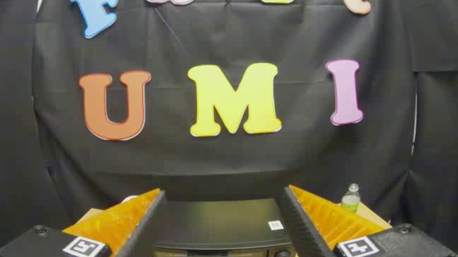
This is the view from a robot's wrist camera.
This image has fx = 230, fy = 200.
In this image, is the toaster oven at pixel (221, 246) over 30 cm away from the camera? yes
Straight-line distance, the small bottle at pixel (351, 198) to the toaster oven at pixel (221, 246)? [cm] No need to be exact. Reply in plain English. Straight-line distance, the small bottle at pixel (351, 198) to the toaster oven at pixel (221, 246): 43 cm.
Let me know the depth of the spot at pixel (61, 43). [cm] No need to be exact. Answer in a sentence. By my estimate, the spot at pixel (61, 43) is 76 cm from the camera.
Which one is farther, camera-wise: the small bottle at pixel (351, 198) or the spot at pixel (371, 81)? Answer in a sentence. Comparing the small bottle at pixel (351, 198) with the spot at pixel (371, 81), the object at greater depth is the spot at pixel (371, 81).
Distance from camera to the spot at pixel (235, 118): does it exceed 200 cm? no
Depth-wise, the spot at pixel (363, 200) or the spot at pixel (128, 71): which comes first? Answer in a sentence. Looking at the spot at pixel (363, 200) and the spot at pixel (128, 71), what sits nearer the lens is the spot at pixel (128, 71).
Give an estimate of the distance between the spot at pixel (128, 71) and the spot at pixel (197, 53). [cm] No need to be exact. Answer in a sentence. The distance separating the spot at pixel (128, 71) and the spot at pixel (197, 53) is roughly 29 cm.
